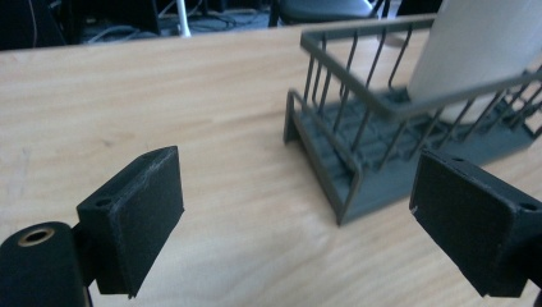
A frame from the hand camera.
Which is closer to the camera if you compare point (124, 210) and point (425, 53)?
point (124, 210)
Which is the closer of the two, point (233, 124) or point (262, 181)?
point (262, 181)
Need depth of point (127, 123) from the camera. Answer in inches. Roughly is fine.
10 in
